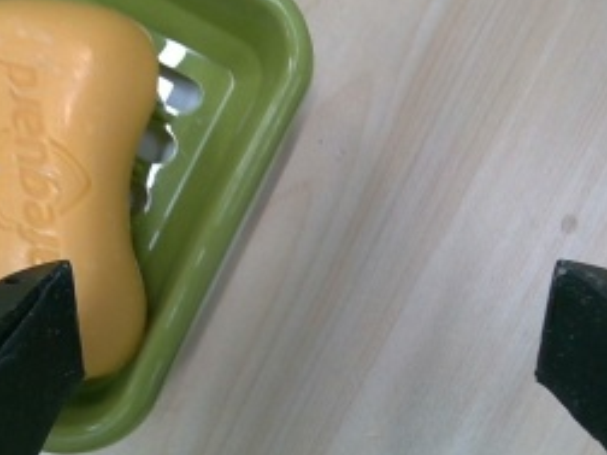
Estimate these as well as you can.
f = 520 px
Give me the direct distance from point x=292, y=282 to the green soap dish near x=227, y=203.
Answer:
The green soap dish near x=227, y=203 lies at a distance from point x=292, y=282 of about 0.047 metres.
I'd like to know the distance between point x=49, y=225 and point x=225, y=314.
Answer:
From point x=49, y=225 to point x=225, y=314 it is 0.065 metres.
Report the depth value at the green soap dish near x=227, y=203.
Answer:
From where the picture was taken, the green soap dish near x=227, y=203 is about 0.130 metres away.
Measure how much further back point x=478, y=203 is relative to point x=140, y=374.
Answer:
The depth gap between point x=140, y=374 and the farther point x=478, y=203 is 0.062 metres.
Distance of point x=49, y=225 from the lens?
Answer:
In this image, the depth of point x=49, y=225 is roughly 0.113 metres.
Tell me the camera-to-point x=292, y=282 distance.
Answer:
Measured from the camera, point x=292, y=282 is 0.167 metres away.
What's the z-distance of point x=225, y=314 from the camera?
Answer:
The range from the camera to point x=225, y=314 is 0.162 metres.
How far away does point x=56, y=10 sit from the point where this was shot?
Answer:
Point x=56, y=10 lies at roughly 0.119 metres from the camera.
